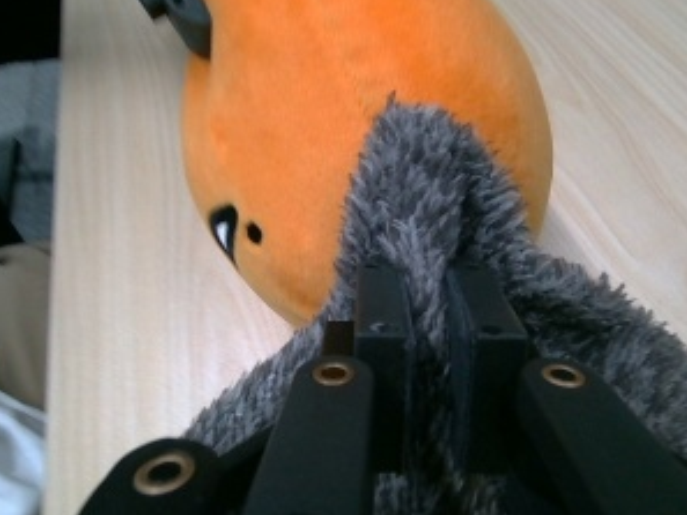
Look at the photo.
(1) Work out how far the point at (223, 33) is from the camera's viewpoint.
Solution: Around 15.2 centimetres
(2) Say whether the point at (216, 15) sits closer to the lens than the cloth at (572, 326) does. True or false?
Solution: False
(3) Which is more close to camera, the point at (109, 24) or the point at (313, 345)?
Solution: The point at (313, 345)
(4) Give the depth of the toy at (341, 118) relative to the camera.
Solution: Around 11.6 centimetres
